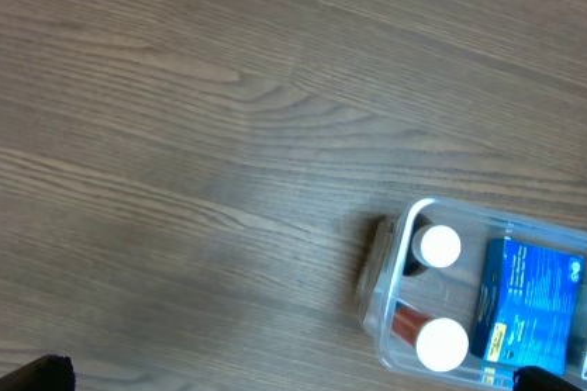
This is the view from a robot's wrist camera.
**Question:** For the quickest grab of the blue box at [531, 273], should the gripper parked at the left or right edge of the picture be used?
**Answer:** right

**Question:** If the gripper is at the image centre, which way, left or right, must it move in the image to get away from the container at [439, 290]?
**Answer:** left

